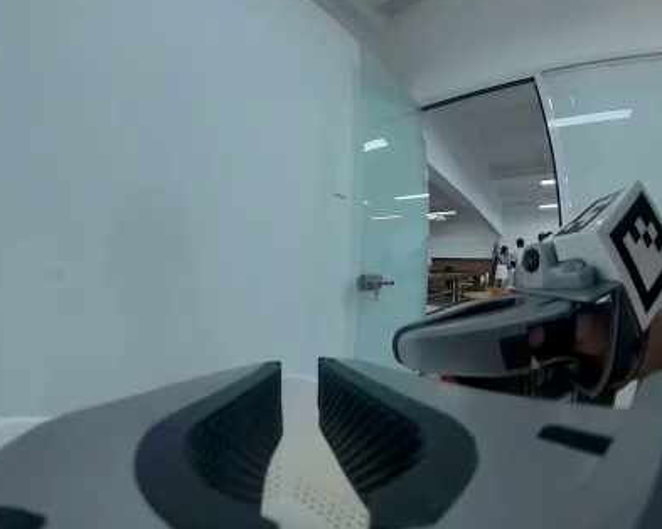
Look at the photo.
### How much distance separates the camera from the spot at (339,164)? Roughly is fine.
Maybe 114 centimeters.

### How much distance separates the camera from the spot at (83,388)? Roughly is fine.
Maybe 46 centimeters.

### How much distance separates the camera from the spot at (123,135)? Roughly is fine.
Maybe 49 centimeters.

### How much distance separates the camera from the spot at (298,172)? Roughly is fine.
Maybe 96 centimeters.

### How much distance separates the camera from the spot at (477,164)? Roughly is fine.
Maybe 369 centimeters.

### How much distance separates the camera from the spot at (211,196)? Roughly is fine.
Maybe 71 centimeters.

